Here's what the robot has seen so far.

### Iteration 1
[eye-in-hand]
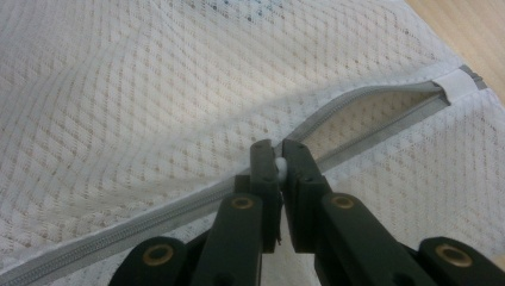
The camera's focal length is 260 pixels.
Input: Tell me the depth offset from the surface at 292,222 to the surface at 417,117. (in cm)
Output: by 6.0 cm

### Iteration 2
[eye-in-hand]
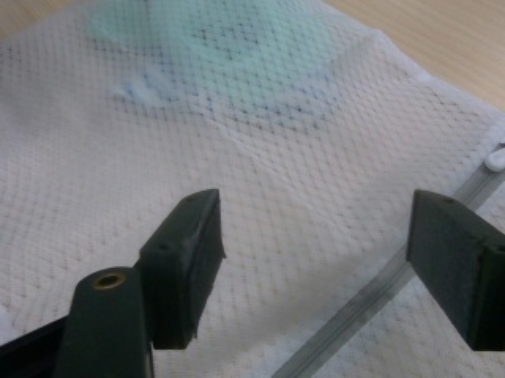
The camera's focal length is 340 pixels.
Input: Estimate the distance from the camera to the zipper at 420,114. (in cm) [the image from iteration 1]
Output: Approximately 13.9 cm.
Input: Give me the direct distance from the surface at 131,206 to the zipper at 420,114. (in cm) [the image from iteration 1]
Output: About 15.0 cm, straight-line.
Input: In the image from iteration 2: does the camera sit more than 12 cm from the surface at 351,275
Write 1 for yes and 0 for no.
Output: 1
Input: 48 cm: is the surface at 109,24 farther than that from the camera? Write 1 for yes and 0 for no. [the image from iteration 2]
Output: 0
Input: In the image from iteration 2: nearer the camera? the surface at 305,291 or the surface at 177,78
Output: That would be the surface at 305,291.
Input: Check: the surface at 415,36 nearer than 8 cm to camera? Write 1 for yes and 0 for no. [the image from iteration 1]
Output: 0
